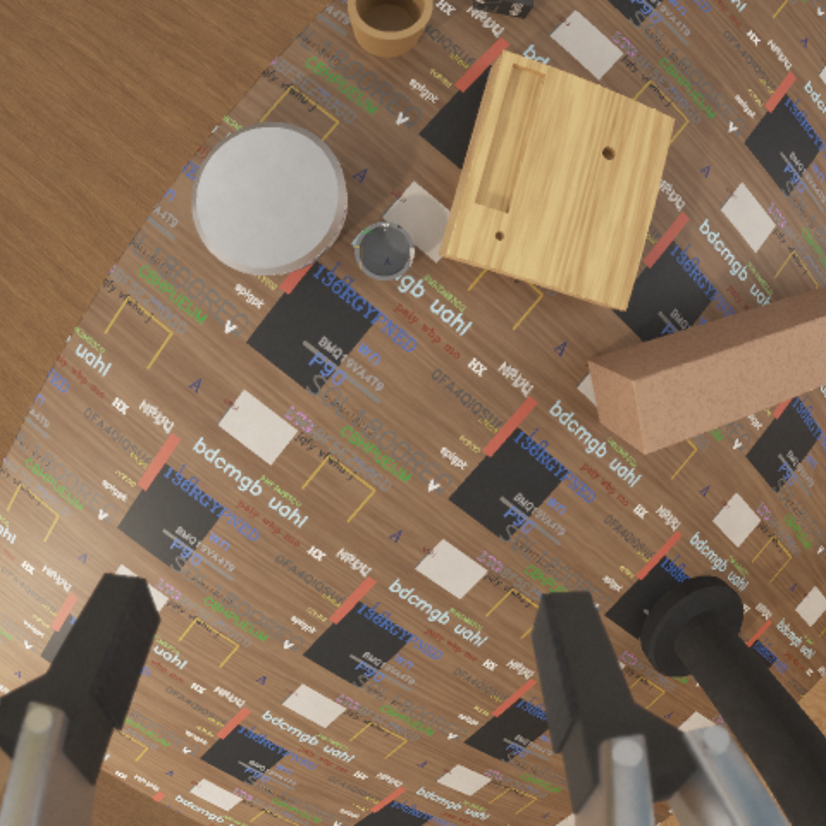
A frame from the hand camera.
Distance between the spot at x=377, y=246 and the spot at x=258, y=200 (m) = 0.075 m
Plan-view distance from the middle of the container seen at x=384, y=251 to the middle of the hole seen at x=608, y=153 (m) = 0.139 m
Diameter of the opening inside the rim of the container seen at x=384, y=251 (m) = 0.029 m
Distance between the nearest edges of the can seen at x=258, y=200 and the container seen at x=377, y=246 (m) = 0.011 m
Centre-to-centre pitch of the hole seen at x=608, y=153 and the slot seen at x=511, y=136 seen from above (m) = 0.058 m
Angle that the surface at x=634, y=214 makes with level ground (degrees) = 0 degrees
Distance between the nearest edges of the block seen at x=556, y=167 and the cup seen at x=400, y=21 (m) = 0.044 m
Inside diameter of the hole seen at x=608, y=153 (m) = 0.008 m
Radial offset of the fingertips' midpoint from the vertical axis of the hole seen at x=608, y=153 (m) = 0.194 m
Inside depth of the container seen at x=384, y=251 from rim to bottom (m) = 0.012 m
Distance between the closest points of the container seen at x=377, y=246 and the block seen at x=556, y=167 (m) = 0.015 m
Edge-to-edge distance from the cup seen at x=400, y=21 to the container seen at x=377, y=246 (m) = 0.102 m
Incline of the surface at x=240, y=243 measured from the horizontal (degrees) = 0 degrees
